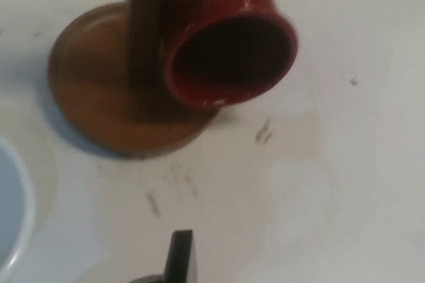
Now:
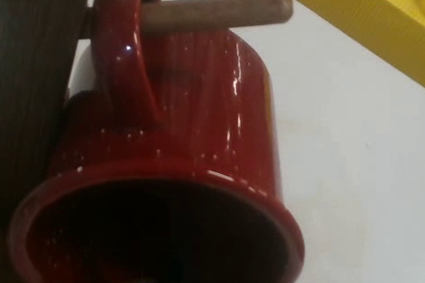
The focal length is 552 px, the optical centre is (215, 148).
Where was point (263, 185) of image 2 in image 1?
[267, 8]
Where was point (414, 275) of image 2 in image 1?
[382, 42]
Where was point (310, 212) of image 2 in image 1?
[307, 27]
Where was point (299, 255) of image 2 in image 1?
[295, 37]
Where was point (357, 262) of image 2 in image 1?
[344, 46]
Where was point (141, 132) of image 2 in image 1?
[205, 3]
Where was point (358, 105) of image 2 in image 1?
out of view
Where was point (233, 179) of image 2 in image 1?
[253, 10]
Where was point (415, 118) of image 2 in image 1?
out of view
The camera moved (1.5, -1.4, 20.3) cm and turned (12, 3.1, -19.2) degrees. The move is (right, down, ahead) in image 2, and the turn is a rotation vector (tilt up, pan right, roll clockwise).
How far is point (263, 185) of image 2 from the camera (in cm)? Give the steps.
Match in image 1: (267, 8)
Lens distortion: small
Corrected for the turn = (267, 8) rotated by (-12, -3.1, 19.2) degrees = (259, 144)
Parallax in y = 144 - 185 = -41 px
Pixels from centre = 144 - 148 = -4 px
Depth = (focal length × move down - pixels from centre × move ahead) / parallax = (552 × (-1.4) - (-4) × 20.3) / (-41) = (-772.8 - (-81.2)) / (-41) = -691.6 / (-41) = 16.9 cm
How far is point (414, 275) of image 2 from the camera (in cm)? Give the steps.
Match in image 1: (382, 42)
Lens distortion: small
Corrected for the turn = (382, 42) rotated by (-12, -3.1, 19.2) degrees = (355, 212)
Parallax in y = 212 - 275 = -63 px
Pixels from centre = 212 - 148 = 64 px
Depth = (focal length × move down - pixels from centre × move ahead) / parallax = (552 × (-1.4) - 64 × 20.3) / (-63) = (-772.8 - 1299.2) / (-63) = -2072 / (-63) = 32.9 cm
